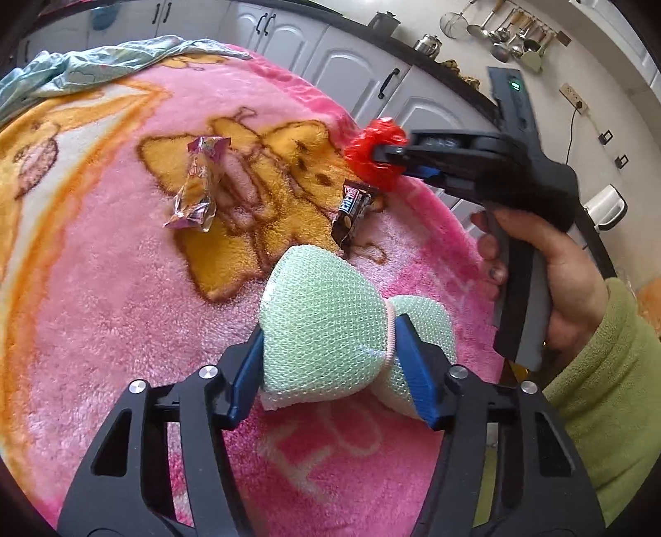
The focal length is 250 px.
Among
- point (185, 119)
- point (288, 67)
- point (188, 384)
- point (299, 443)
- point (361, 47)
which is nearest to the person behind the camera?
point (188, 384)

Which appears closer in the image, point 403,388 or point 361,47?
point 403,388

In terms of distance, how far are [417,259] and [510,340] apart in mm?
110

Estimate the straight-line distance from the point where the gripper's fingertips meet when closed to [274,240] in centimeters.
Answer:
6.7

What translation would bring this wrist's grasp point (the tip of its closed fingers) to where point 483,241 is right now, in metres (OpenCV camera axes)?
(0.106, -0.050, 0.023)

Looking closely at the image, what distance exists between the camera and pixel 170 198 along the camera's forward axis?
0.455 feet

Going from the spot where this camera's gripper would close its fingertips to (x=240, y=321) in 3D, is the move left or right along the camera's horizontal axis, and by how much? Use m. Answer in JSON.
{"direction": "left", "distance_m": 0.045}

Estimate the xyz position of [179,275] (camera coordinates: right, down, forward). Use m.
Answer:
(-0.080, 0.007, 0.118)

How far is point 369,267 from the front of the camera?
184 millimetres

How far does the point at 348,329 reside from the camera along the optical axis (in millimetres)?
103

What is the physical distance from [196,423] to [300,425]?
6.6cm

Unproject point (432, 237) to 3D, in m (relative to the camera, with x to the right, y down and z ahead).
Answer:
(0.108, -0.027, 0.252)

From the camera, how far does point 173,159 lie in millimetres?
156

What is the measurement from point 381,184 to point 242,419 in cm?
22.3

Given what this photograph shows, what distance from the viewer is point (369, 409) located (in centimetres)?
12.3

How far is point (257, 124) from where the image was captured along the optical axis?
22.9 cm

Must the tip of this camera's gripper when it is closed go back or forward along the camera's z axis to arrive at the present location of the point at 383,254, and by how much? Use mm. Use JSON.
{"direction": "forward", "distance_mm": 70}

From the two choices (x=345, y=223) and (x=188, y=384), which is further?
(x=345, y=223)

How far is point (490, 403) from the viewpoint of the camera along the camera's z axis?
6.1 centimetres

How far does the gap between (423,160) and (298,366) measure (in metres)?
0.16

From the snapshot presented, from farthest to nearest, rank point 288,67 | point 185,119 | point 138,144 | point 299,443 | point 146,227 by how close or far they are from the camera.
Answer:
1. point 288,67
2. point 185,119
3. point 138,144
4. point 146,227
5. point 299,443

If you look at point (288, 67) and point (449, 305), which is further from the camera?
point (288, 67)

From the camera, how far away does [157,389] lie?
0.215 feet

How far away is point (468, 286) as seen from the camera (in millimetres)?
232

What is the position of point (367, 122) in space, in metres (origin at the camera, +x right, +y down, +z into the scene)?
(0.130, -0.499, 0.801)

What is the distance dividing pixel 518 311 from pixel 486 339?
0.273 ft

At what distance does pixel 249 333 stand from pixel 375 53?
3.053ft
